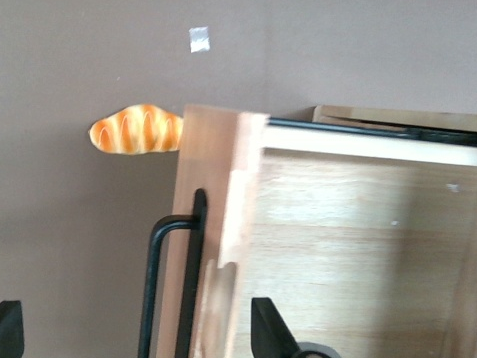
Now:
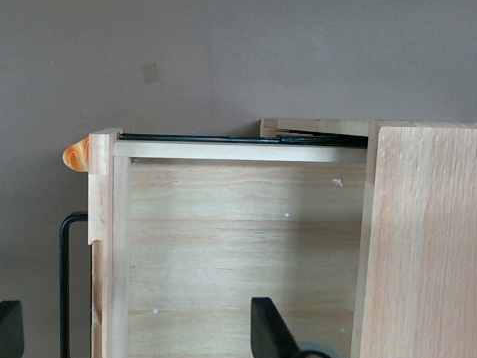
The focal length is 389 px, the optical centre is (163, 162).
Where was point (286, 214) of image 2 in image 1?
[393, 222]
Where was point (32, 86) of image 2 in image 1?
[54, 42]
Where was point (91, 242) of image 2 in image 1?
[223, 265]
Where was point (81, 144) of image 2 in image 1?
[115, 119]
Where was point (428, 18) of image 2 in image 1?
out of view
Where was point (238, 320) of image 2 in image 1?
[324, 342]
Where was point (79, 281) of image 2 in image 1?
[95, 281]
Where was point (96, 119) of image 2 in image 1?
[131, 90]
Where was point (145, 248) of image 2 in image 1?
hidden
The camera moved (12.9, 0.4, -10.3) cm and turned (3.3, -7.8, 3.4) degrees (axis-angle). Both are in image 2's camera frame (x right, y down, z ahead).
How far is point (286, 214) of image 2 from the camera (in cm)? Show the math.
Match in image 1: (393, 222)
Lens distortion: small
With the camera's turn undone = (393, 222) rotated by (-3.3, 7.8, -3.4) degrees = (479, 235)
Disparity in x = 479 - 286 = 193 px
Pixels from centre = 479 - 163 = 316 px
Depth = (focal length · move right - pixels from centre · move ahead) / disparity = (389 · 12.9 - 316 · (-10.3)) / 193 = (5018.1 - (-3254.8)) / 193 = 8272.9 / 193 = 42.9 cm
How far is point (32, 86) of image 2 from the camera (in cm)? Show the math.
Match in image 1: (54, 42)
Lens distortion: small
With the camera's turn undone = (54, 42) rotated by (-3.3, 7.8, -3.4) degrees = (105, 74)
Disparity in x = 105 - 32 = 73 px
Pixels from centre = 105 - 163 = -58 px
Depth = (focal length · move right - pixels from centre · move ahead) / disparity = (389 · 12.9 - (-58) · (-10.3)) / 73 = (5018.1 - 597.4) / 73 = 4420.7 / 73 = 60.6 cm
